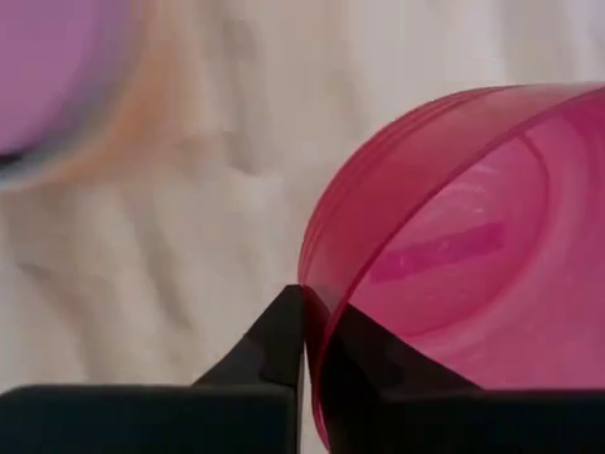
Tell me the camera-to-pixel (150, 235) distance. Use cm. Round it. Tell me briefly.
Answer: Somewhere near 26 cm.
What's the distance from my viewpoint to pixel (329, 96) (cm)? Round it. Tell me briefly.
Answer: That's 26 cm.
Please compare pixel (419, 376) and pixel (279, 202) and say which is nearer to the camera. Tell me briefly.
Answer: That's pixel (419, 376).
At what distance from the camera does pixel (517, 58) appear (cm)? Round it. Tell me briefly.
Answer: It's 26 cm away.
